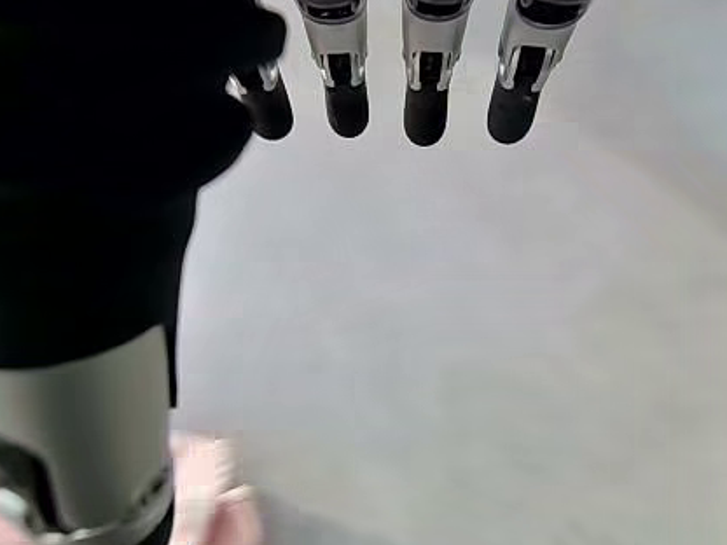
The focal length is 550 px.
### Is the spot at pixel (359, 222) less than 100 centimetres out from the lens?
yes

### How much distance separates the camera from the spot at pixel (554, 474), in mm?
~595 millimetres

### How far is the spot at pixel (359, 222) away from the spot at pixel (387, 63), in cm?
~20.1 centimetres

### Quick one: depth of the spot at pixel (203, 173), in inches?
~2.9 inches

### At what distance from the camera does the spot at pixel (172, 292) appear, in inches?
~3.3 inches

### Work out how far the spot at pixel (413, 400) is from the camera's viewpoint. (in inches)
~21.9 inches

